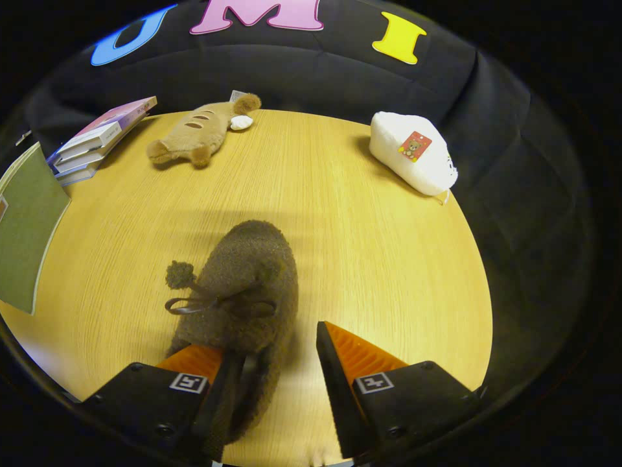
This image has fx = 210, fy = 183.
* **less depth (the spot at (248, 216) vs the spot at (148, 289)):** spot at (148, 289)
* **viewer distance to the spot at (288, 85) (centimetres):** 44.6
* **the spot at (394, 341) camera depth (centimetres):** 19.7
* **farthest of the spot at (392, 259) and the spot at (175, 115):** spot at (175, 115)
* **the spot at (468, 274) depth (from camera) (centimetres):** 27.1
* **3D distance between the spot at (175, 115) and the spot at (288, 85) (centimetres):** 32.1
